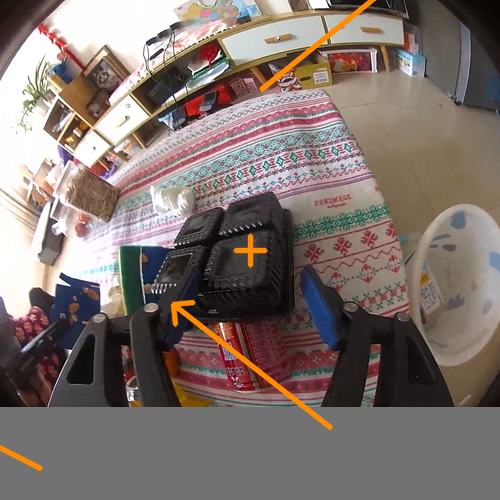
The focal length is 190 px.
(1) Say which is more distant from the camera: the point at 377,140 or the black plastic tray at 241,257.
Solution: the point at 377,140
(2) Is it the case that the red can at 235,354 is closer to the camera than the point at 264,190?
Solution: yes
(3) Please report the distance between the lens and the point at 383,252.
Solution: 14.4 cm
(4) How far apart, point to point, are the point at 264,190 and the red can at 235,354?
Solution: 16.4 cm
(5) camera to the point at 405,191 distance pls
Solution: 42.5 cm
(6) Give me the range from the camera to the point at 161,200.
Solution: 22.9 cm
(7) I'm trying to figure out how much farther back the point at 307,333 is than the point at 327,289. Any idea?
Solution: 5.4 cm
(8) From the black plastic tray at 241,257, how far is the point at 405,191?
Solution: 55.8 cm
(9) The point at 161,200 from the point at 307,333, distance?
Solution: 22.2 cm
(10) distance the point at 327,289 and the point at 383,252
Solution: 10.3 cm
